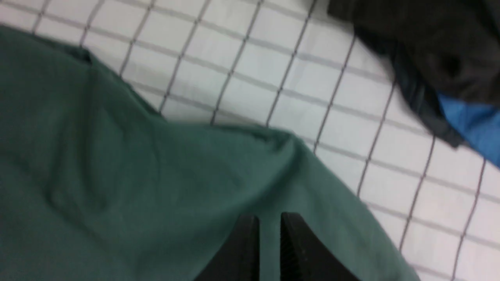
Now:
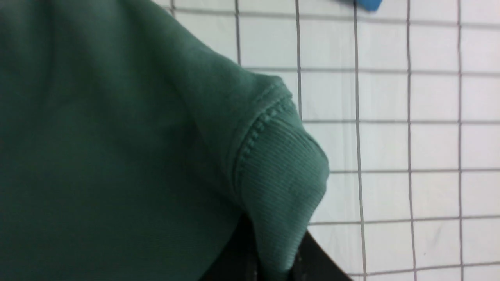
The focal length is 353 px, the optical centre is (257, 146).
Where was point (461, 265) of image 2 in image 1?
out of view
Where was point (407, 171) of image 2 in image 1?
out of view
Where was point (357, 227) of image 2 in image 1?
out of view
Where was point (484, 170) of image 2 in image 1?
out of view
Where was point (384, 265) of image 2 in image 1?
out of view
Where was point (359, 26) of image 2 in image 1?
out of view
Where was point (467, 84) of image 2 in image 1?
out of view
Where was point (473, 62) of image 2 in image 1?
out of view
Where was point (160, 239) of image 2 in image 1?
out of view
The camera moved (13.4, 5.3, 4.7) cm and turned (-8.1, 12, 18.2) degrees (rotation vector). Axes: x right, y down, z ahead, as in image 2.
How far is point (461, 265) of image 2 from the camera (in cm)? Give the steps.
In image 1: out of view, so can't triangulate
Depth: about 31.0 cm
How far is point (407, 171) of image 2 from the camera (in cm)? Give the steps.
In image 1: out of view, so can't triangulate
Depth: about 30.7 cm
